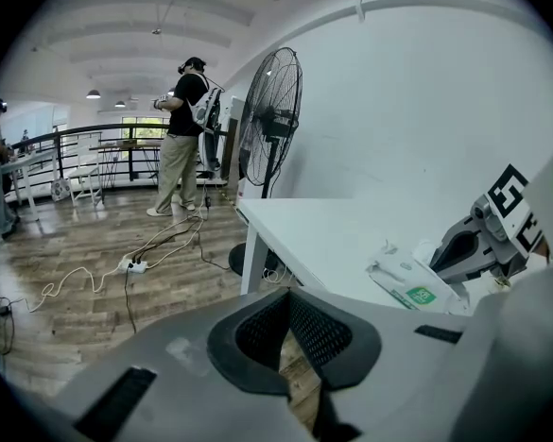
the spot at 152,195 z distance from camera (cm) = 168.0
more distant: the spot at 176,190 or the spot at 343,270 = spot at 176,190
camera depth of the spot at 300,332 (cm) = 8.0
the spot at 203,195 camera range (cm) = 205.0
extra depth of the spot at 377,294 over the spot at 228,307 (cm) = 8.2
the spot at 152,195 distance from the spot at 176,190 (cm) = 38.9
